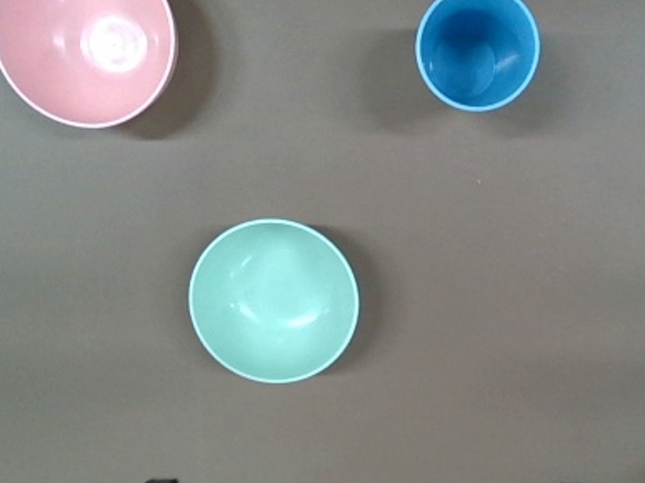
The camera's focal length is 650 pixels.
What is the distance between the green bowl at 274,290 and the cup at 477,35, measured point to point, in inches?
10.8
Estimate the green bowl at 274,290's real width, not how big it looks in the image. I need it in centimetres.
13.5
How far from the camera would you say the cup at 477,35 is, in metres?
0.515
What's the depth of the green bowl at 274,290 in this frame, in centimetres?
56.4
